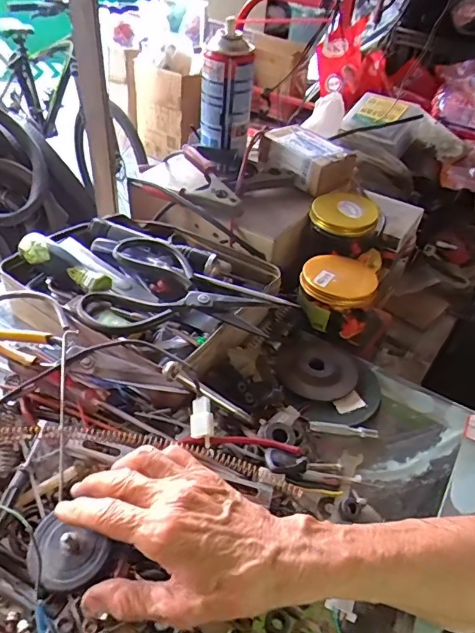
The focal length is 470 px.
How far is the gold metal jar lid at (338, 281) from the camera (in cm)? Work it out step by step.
Opposite edges: (300, 272), (375, 291)
Actual span ≈ 8.7 cm
Apparent span = √((375 − 300)² + (291 − 272)²) = 77 px
Distance from the camera = focal length × actual span / apparent span = 470 × 8.7 / 77 = 53.1 cm
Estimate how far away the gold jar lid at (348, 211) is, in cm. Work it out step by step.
Opposite edges: (308, 212), (379, 216)
Actual span ≈ 8.7 cm
Apparent span = √((379 − 308)² + (216 − 212)²) = 71 px
Distance from the camera = focal length × actual span / apparent span = 470 × 8.7 / 71 = 57.6 cm
